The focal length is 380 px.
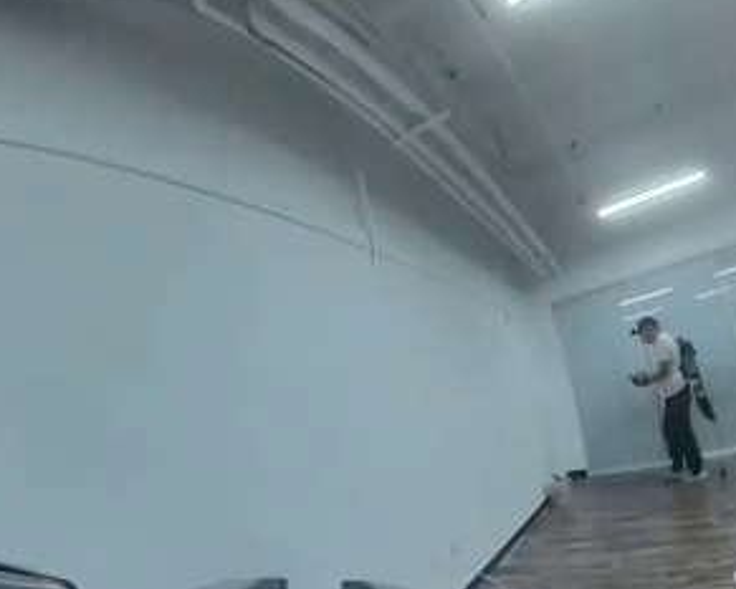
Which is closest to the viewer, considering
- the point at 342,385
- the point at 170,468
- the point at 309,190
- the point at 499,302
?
the point at 170,468

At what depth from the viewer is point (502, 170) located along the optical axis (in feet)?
12.759

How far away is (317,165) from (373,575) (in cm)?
206.8

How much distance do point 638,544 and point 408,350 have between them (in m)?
1.970

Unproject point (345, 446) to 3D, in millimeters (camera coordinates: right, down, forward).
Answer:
(-84, 612, 1457)

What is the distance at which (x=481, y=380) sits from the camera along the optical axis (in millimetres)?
2796

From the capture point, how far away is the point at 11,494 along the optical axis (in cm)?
56.8

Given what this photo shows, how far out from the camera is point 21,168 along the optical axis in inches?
35.53

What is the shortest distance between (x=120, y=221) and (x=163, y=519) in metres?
0.942

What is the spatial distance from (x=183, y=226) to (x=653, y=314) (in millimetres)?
4781

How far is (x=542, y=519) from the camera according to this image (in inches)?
111.14

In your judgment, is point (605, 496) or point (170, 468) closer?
point (170, 468)

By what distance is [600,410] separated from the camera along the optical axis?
412.8 cm

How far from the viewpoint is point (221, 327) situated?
4.079ft

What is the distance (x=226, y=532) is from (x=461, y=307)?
241.4 cm

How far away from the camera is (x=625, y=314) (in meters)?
4.202

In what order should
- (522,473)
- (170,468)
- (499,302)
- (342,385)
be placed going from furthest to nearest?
(499,302)
(522,473)
(342,385)
(170,468)

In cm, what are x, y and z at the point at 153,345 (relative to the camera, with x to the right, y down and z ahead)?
(-64.0, 13.0, 102.4)

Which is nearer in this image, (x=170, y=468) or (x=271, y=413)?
(x=170, y=468)

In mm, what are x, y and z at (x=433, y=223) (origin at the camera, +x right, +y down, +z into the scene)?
(531, -577, 3167)

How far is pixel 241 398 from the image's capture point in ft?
3.878

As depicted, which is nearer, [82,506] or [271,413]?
[82,506]

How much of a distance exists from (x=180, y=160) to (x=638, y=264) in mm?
4805
